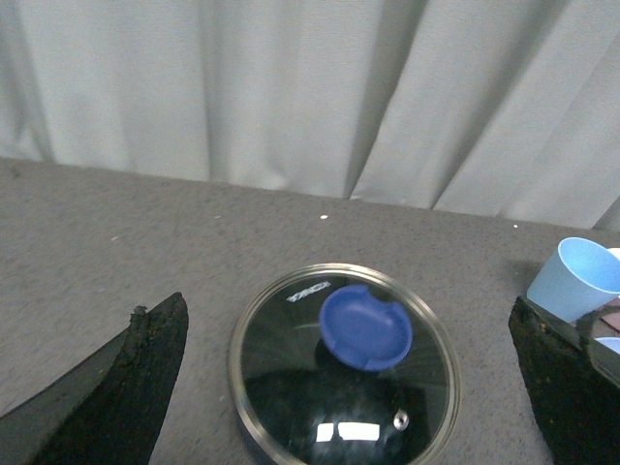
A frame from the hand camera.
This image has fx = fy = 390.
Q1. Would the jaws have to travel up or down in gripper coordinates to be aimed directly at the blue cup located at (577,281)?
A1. Down.

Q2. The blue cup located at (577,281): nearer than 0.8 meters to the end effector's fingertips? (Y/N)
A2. Y.

